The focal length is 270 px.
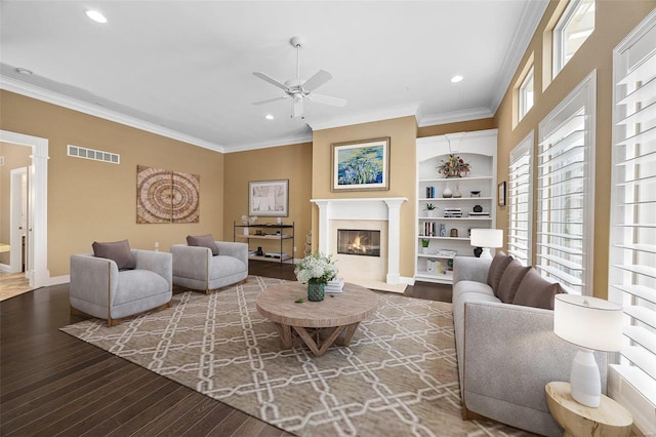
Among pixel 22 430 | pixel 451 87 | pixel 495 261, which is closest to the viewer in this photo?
pixel 22 430

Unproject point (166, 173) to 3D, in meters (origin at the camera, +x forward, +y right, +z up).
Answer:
(6.15, -3.67, 1.01)

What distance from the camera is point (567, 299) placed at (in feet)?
4.36

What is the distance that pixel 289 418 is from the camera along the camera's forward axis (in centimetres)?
163

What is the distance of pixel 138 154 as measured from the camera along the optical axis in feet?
18.4

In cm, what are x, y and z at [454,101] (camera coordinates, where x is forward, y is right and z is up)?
(449, 210, 195)

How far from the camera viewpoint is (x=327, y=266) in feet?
8.51

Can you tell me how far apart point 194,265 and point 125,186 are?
2.79m

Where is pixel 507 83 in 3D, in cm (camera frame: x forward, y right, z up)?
(373, 248, 186)

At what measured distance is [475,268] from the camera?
10.7 ft

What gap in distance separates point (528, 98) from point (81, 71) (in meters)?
5.80

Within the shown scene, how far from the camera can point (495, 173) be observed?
15.0 ft

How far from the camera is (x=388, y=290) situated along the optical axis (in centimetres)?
438

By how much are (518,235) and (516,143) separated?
118 cm

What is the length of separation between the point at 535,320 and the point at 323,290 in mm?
1642

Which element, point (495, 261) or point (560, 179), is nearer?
point (560, 179)

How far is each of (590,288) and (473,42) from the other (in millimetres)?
2728

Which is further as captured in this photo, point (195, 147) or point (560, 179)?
point (195, 147)

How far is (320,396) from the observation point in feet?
5.98

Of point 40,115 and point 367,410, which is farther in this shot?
point 40,115

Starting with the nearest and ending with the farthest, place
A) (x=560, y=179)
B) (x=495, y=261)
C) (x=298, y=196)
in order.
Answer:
(x=560, y=179), (x=495, y=261), (x=298, y=196)

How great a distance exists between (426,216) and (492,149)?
1.58m

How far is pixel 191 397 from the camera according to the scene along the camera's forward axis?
181 cm
